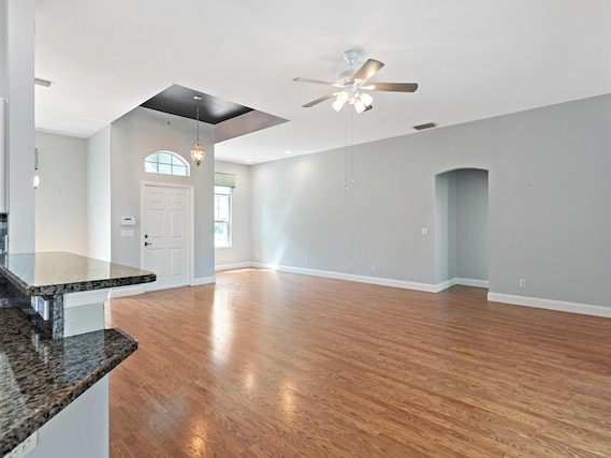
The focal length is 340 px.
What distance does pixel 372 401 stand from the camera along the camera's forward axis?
2.47 metres

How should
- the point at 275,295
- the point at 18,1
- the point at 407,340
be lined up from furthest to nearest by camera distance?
the point at 275,295, the point at 407,340, the point at 18,1

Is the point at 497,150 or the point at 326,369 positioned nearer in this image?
the point at 326,369

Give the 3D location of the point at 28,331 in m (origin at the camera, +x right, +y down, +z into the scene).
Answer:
(-1.04, 0.39, 1.29)

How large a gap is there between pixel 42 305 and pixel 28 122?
1.71m

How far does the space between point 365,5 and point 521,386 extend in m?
3.29

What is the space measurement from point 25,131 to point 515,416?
3.87 metres

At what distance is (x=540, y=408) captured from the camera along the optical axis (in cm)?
236

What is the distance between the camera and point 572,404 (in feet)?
7.88

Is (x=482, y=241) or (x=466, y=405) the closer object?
(x=466, y=405)

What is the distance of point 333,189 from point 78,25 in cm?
565

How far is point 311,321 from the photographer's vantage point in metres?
4.50

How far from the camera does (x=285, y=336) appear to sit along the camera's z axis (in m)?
3.89

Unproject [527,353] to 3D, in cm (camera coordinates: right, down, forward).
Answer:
(223, 125, 334)

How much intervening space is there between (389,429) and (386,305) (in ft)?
10.8

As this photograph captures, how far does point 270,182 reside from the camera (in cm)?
943

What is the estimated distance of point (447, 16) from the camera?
9.25ft

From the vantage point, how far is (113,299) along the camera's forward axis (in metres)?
5.62

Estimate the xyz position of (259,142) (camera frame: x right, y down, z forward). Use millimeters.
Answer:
(-976, -1848, 7184)

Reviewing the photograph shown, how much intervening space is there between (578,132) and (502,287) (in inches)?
98.6

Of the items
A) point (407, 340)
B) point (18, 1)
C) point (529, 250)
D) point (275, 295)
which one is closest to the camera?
point (18, 1)

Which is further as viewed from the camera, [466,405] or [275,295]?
[275,295]

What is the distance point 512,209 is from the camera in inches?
208
